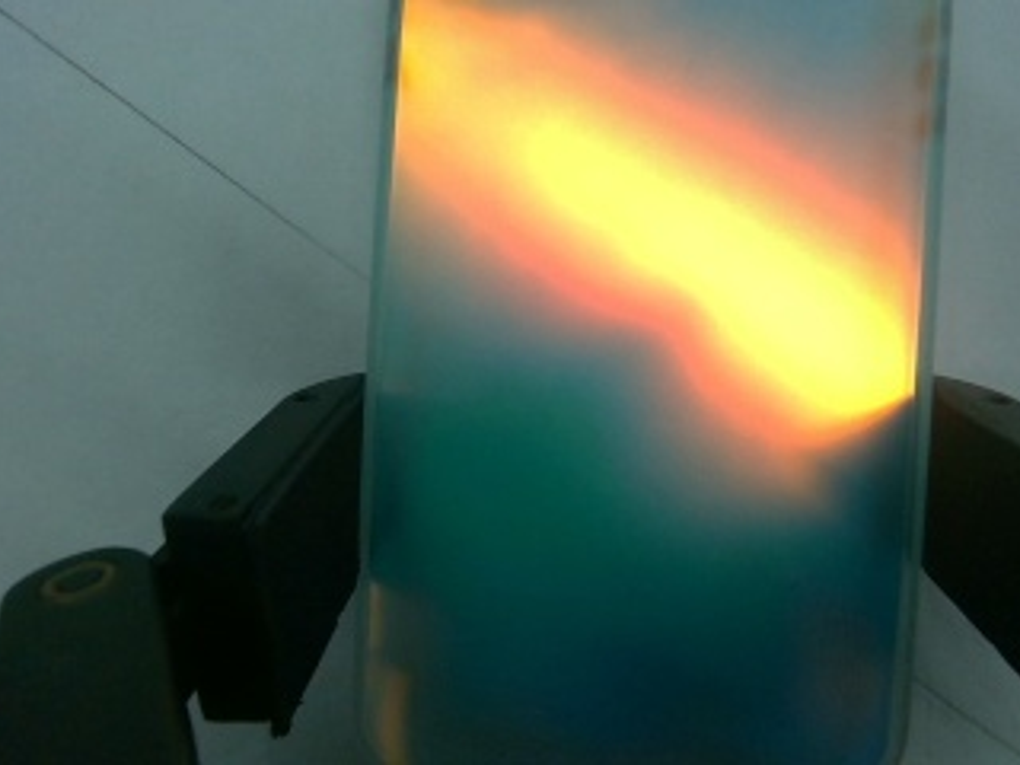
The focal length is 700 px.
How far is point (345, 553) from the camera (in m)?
0.081
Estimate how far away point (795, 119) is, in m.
0.084
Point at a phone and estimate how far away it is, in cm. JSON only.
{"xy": [645, 368], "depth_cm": 8.4}
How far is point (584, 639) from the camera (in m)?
0.084
